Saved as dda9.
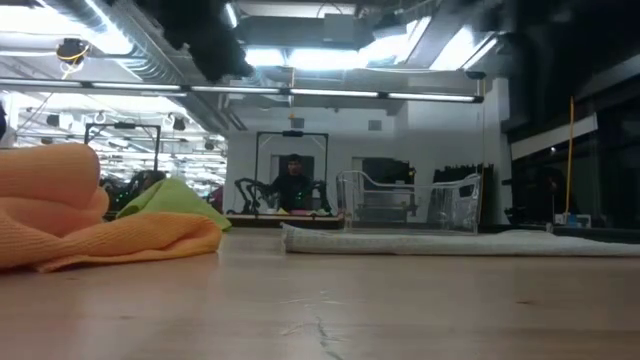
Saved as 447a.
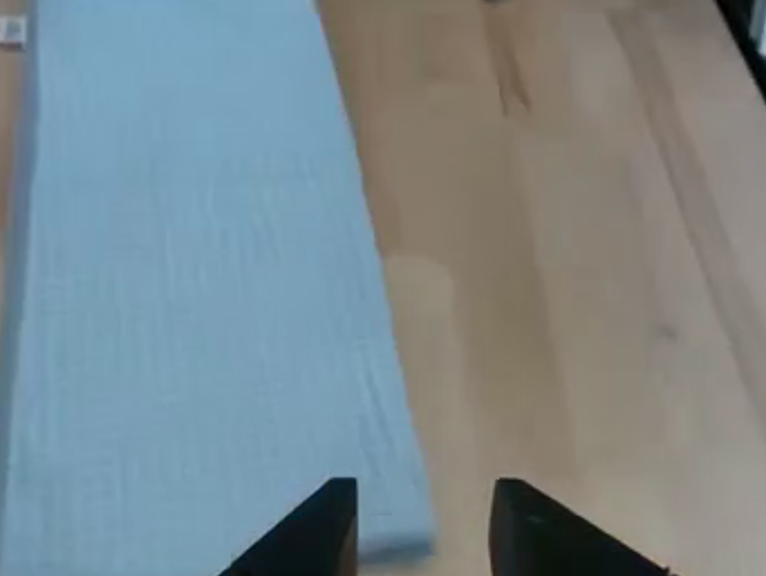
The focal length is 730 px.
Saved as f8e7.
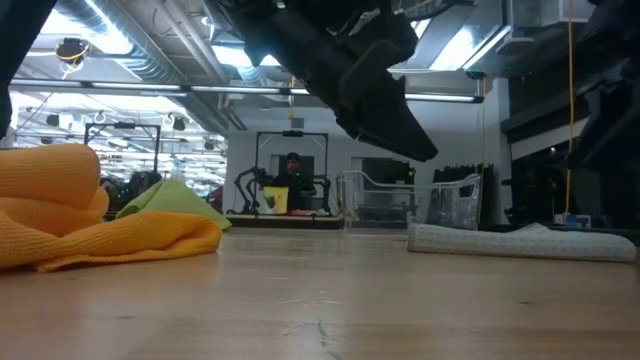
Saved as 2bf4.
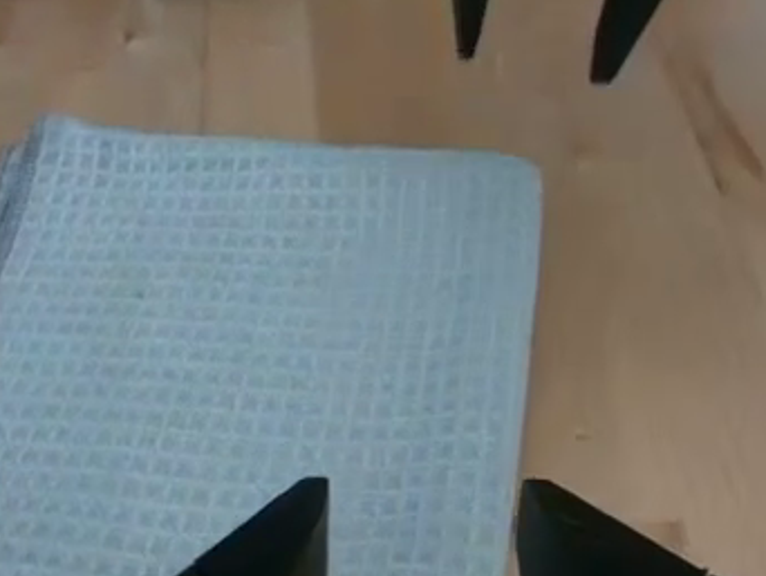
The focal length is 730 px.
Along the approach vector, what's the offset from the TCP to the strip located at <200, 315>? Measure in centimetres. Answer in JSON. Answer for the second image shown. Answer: {"answer_cm": 22.6}
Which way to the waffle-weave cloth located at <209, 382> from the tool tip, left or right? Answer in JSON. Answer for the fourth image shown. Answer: {"answer": "left"}
